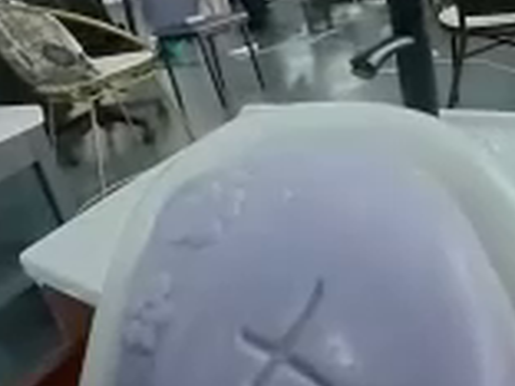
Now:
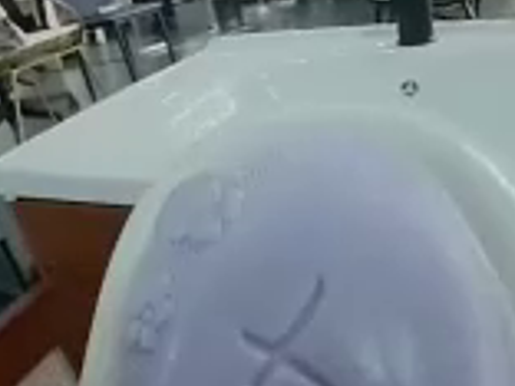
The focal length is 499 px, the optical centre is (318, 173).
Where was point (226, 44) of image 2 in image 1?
[257, 114]
